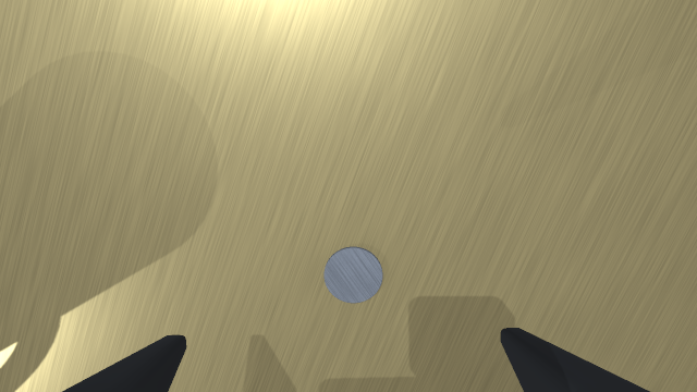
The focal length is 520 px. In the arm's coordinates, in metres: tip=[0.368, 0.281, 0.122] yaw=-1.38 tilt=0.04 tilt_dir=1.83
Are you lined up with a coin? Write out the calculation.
Coin: pixel (353, 274)
Spot straight below the gripper: (348, 265)
Gap right in the picture ≈ 0.002 m
Gap up in the picture ≈ -0.004 m
Picture right, in the arm's axes = (cos(yaw), sin(yaw)) = (cos(-1.38), sin(-1.38)) = (0.190, -0.982)
Picture up, in the arm's axes = (-sin(yaw), cos(yaw)) = (0.982, 0.190)
Move = gap right · picture right + gap up · picture up = 0.002 · (0.190, -0.982) + (-0.004) · (0.982, 0.190) = (-0.004, -0.003) m
Target = tip + move = (0.368, 0.281) + (-0.004, -0.003) = (0.364, 0.278) m
Distance to move = √((-0.004)² + (-0.003)²) = 0.005 m
Lined up (within 0.02 m)? 0.005 < 0.02, so yes
